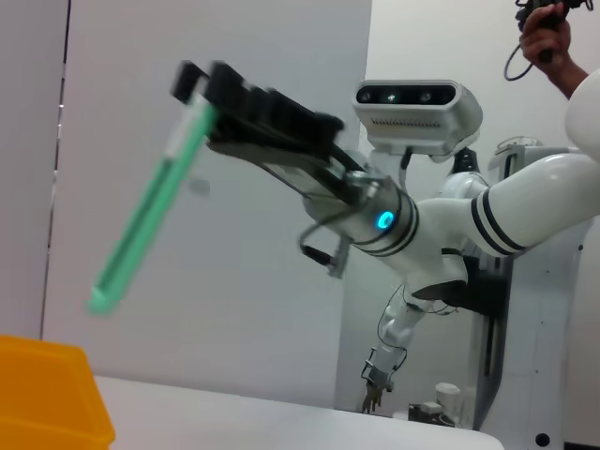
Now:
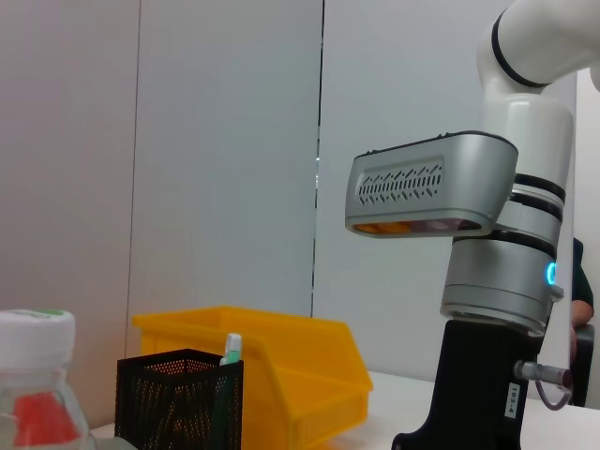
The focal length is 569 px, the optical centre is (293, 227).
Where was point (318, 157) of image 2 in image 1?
[62, 103]
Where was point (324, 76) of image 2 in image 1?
out of view
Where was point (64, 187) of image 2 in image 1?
out of view
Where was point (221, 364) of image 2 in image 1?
out of view
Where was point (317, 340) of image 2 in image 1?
[37, 373]
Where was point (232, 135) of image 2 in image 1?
out of view
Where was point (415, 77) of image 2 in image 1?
[195, 21]
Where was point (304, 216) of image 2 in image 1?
[38, 180]
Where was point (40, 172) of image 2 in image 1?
out of view
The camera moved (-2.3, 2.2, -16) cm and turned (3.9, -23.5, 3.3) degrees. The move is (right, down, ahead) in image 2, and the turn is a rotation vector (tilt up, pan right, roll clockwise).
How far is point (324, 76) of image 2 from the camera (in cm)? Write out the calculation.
Match in image 1: out of view, so can't triangulate
Depth by eye ≈ 100.5 cm
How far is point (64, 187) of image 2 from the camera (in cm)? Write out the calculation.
Match in image 1: out of view, so can't triangulate
Depth by eye ≈ 58.8 cm
